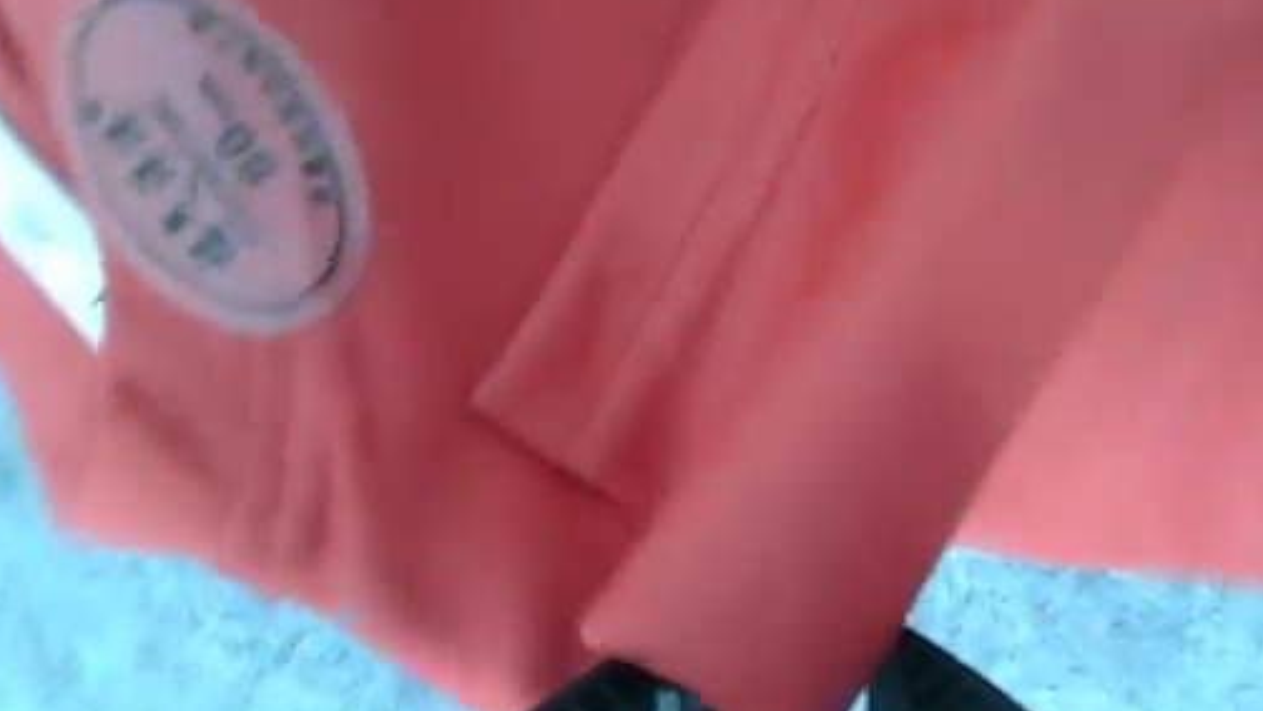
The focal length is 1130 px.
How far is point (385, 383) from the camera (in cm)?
14.7
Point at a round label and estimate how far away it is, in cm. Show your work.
Position in the image: (207, 151)
Edges: (106, 226), (310, 71)
Apparent span = √((310 − 106)² + (226 − 71)²) = 256 px
Physical span ≈ 3.3 cm
Depth = focal length × physical span / apparent span = 1130 × 3.3 / 256 = 14.6 cm
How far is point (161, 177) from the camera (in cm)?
13.9
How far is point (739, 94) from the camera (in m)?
0.138
